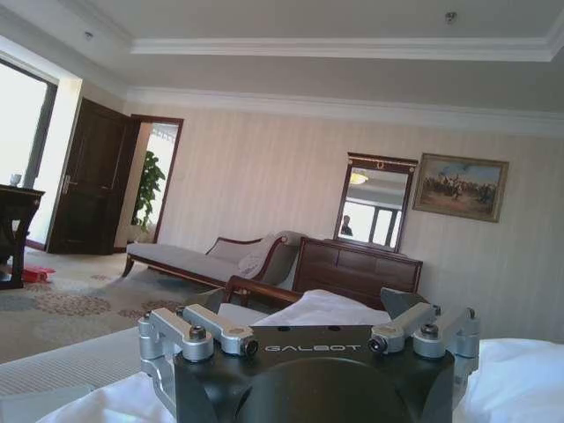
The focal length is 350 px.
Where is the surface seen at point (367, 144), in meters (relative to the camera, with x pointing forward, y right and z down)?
(3.797, 0.922, -0.779)

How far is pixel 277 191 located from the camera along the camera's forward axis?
13.437 feet

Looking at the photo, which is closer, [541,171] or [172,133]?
[541,171]

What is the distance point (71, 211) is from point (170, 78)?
2097 millimetres

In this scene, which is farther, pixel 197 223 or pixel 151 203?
pixel 151 203

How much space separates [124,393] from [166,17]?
3.408 m

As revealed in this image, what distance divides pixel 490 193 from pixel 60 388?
362.9cm

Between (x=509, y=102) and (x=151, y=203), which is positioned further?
(x=151, y=203)

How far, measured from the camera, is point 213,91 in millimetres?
4458

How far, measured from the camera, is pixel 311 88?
3.751 metres

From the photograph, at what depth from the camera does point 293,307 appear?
4.756 feet

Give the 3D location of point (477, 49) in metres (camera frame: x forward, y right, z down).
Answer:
(2.595, 1.465, -1.247)

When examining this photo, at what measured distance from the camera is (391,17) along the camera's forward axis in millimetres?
2513

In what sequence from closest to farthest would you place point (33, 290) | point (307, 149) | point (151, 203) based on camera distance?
point (33, 290) < point (307, 149) < point (151, 203)

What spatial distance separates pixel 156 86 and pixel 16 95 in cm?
178.5

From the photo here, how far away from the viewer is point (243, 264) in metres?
3.589

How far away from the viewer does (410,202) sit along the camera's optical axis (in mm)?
3573

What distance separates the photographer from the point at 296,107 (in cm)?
411.8

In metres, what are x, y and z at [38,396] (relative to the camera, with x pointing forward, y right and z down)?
(0.761, -0.539, 0.399)

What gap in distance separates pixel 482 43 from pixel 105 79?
14.222ft

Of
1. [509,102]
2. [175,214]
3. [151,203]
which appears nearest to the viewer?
[509,102]

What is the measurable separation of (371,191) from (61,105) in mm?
3967

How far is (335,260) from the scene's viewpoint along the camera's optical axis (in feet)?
10.870
